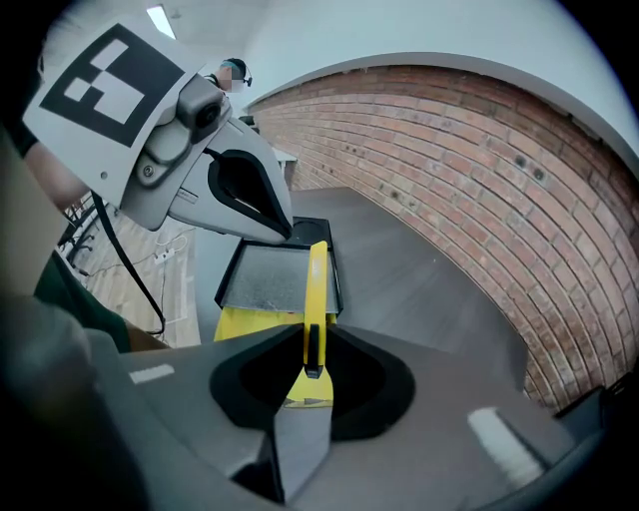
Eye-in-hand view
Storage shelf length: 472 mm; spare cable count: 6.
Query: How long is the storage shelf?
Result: 472 mm
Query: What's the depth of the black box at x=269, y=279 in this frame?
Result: 266 mm
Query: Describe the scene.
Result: A wide-angle view shows a gripper with a yellow-handled tool in front of a grey table. A black-rimmed tray sits ahead with something yellow under it, and another gripper carrying a black-and-white marker is at the upper left. A brick wall curves along the right side.
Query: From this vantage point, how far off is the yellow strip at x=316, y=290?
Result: 124 mm
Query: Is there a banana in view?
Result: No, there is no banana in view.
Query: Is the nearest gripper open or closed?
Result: It looks closed around a yellow-handled tool.
